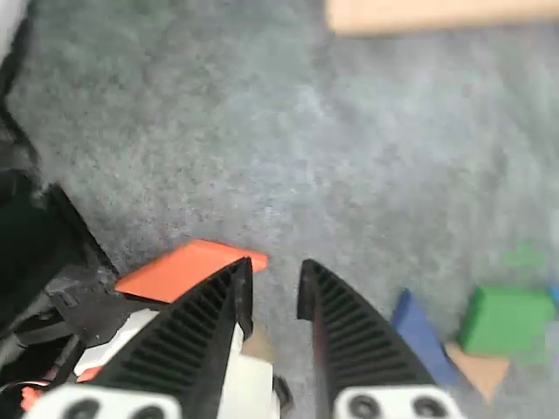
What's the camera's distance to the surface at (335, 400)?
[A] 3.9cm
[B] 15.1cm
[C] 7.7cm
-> C
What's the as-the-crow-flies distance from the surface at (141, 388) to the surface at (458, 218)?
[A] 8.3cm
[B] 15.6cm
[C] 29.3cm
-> B
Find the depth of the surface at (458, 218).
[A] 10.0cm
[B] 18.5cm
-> B
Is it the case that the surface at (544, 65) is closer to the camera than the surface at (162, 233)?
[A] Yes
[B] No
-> A
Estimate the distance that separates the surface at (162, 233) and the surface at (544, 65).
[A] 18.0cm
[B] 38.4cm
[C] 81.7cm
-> A
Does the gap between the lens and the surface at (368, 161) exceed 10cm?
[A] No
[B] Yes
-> B
